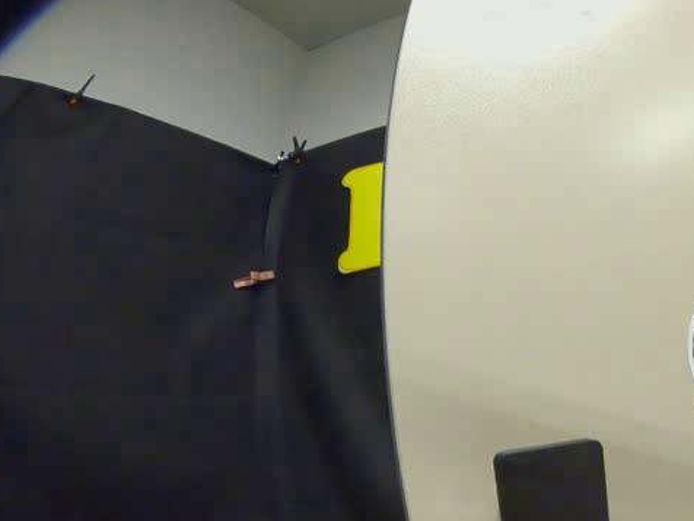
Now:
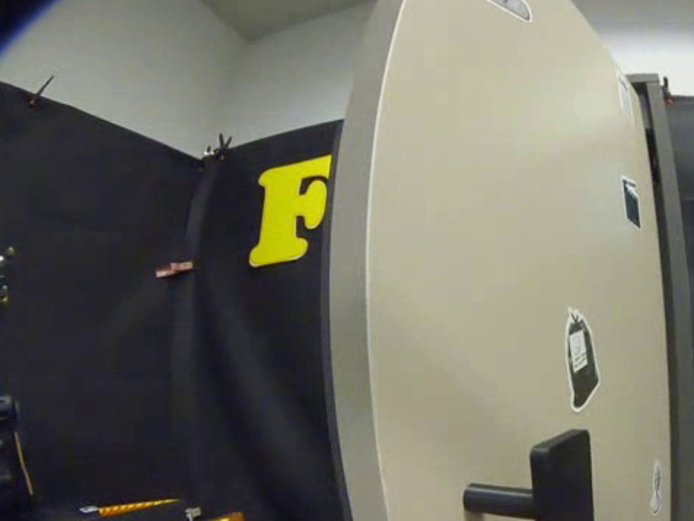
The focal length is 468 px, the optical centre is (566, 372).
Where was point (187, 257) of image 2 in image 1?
[267, 266]
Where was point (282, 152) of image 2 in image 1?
[366, 151]
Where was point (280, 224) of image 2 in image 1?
[369, 226]
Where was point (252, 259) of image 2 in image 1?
[342, 264]
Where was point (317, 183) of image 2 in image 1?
hidden
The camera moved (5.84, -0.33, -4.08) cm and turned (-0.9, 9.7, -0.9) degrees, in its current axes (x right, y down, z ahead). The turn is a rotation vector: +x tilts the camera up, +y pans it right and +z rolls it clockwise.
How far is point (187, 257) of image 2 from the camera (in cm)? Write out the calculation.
In image 1: (267, 266)
Lens distortion: too large to triangulate
Depth by eye: about 103.3 cm
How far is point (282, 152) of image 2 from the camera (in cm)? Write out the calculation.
In image 1: (366, 151)
Lens distortion: too large to triangulate
Depth by eye: about 106.3 cm
